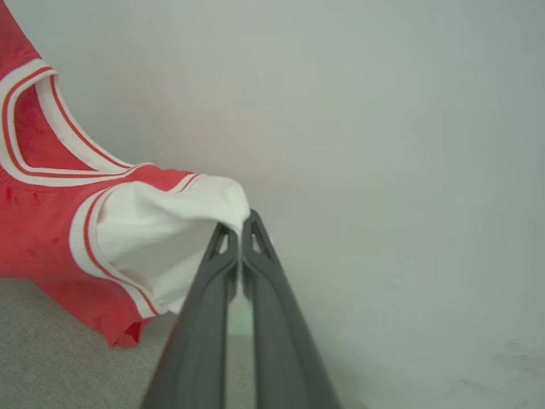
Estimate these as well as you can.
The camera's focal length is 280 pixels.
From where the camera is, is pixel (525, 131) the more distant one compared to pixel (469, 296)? no
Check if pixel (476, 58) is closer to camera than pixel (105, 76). yes
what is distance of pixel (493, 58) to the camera I'd estimate 24.2 cm.
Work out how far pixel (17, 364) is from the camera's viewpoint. Pixel (17, 364) sits about 19.8 cm away.
